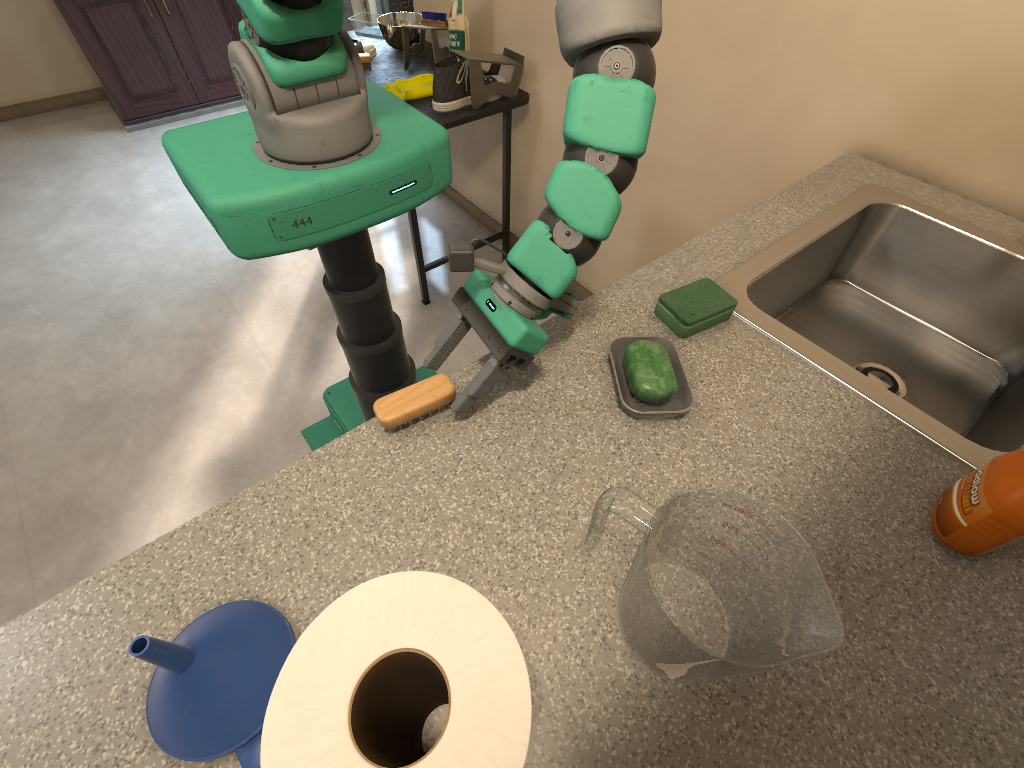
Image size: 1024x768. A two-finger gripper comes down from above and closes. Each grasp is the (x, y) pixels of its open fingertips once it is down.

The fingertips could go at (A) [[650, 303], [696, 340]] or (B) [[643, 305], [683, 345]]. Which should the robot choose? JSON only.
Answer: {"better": "A", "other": "off_balance"}

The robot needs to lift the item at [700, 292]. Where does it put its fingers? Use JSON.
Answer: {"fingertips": [[654, 302], [696, 339]]}

